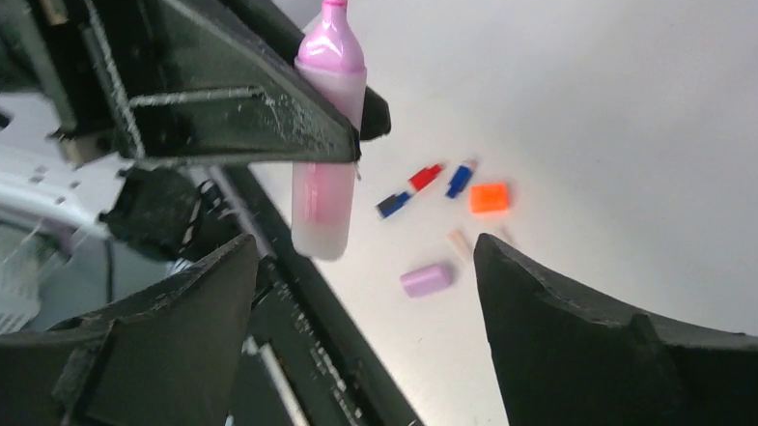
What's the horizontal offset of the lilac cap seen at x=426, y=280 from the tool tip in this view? Right 5.0 cm.
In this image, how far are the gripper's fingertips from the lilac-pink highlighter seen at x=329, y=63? 6.2 cm.
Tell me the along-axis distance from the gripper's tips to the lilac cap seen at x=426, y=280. 9.1 cm.
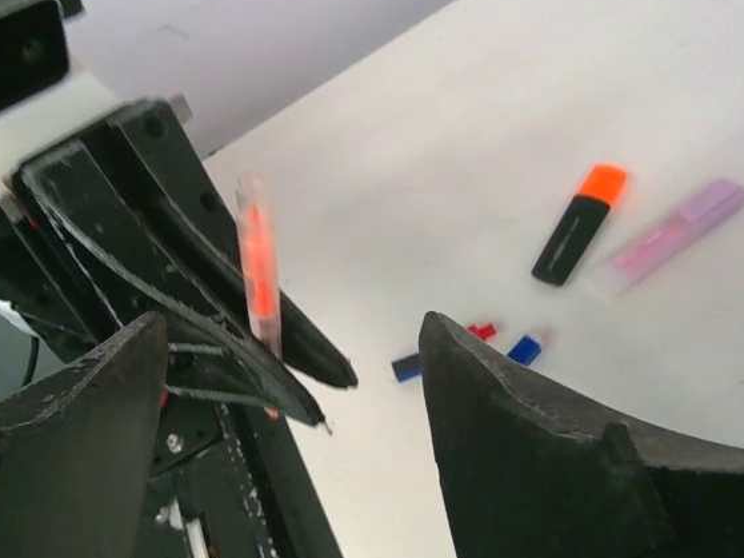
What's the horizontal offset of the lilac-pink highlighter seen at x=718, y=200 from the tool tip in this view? Right 28.5 cm.
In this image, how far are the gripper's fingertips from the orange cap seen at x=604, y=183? 36.5 cm.
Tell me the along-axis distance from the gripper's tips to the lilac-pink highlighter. 19.1 cm.
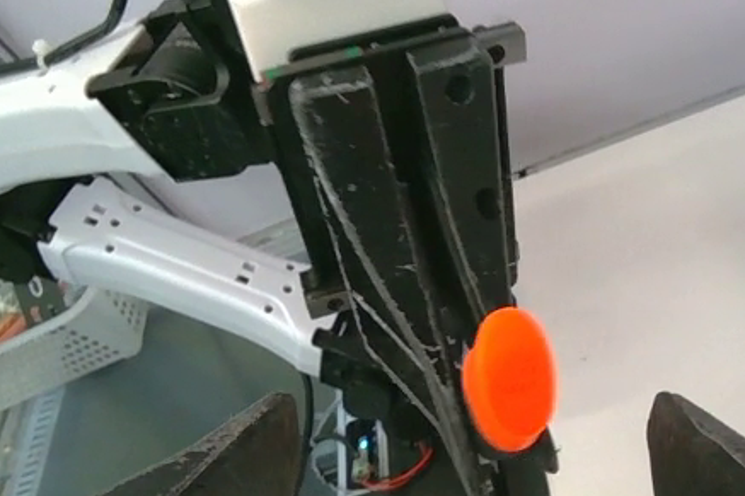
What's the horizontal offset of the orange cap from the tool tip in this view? Right 0.7 cm.
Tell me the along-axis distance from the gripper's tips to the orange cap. 0.7 cm.
